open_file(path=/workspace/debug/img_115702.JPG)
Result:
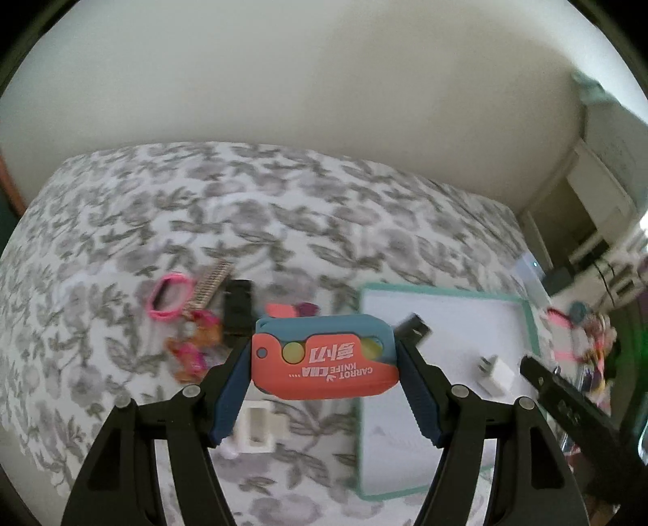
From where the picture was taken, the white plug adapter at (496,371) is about 237 millimeters away.
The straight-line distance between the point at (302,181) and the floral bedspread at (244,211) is 112 millimeters.
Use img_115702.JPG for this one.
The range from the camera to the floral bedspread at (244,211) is 333 millimeters.
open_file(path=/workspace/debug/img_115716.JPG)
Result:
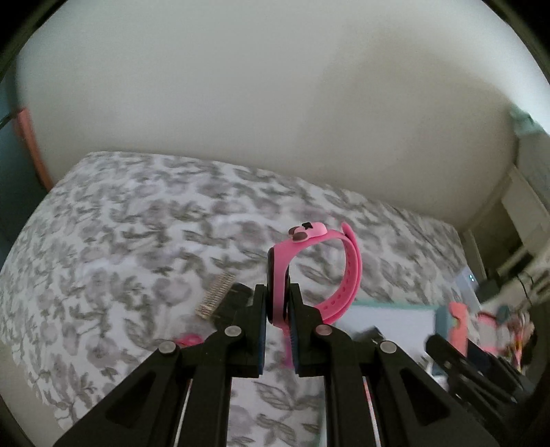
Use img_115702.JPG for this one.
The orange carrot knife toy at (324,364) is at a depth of 108 millimeters.
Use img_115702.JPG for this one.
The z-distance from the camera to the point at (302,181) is 382 millimeters.
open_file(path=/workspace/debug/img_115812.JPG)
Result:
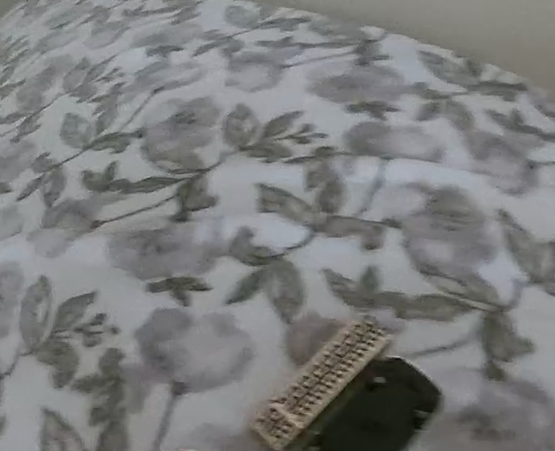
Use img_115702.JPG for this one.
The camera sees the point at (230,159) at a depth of 392 millimeters.
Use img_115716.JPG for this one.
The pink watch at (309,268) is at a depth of 341 millimeters.
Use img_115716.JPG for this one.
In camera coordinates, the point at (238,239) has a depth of 360 millimeters.
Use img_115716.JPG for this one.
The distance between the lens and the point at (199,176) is 456 millimeters.
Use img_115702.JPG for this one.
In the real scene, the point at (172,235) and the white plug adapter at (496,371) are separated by 462 millimeters, point to point.
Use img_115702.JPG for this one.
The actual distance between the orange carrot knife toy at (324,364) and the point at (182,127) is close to 564 millimeters.
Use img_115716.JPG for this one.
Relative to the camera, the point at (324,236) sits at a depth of 102 millimeters.
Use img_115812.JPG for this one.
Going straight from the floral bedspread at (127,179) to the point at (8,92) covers 250 millimeters.
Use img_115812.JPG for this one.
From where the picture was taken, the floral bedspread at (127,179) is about 345 millimeters away.
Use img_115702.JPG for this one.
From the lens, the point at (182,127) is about 405 millimeters away.
